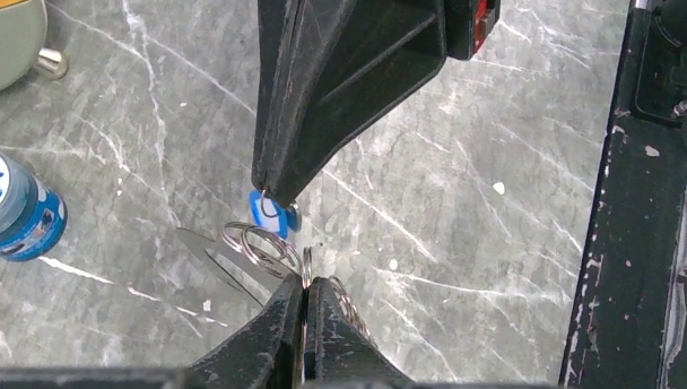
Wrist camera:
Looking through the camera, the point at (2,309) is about 35.1 centimetres away.
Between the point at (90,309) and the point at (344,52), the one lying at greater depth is the point at (90,309).
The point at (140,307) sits 35.2 centimetres from the camera.
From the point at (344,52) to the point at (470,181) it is 26.5 centimetres.
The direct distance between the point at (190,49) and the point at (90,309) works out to 24.1 centimetres.
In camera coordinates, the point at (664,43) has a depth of 43.3 centimetres.
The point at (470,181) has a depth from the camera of 39.4 centimetres.
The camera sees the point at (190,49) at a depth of 44.5 centimetres.
